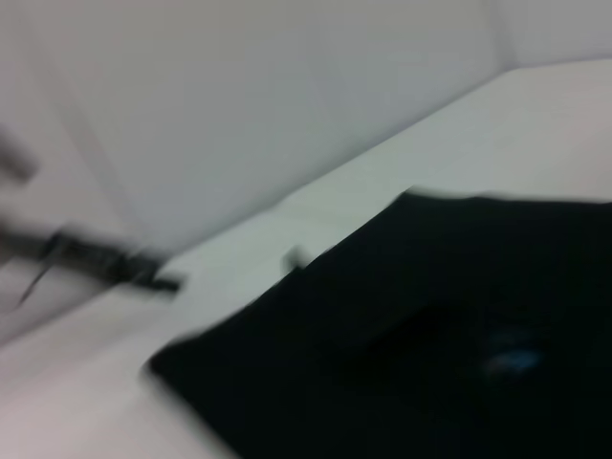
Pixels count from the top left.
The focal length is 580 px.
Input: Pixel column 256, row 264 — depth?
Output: Estimated at 27.6in.
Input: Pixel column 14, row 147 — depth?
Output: Estimated at 28.4in.
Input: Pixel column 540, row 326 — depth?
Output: Estimated at 16.4in.
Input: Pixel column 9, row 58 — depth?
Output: Estimated at 27.7in.
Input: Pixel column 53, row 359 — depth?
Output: Estimated at 25.4in.
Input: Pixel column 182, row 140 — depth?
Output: Estimated at 32.6in.
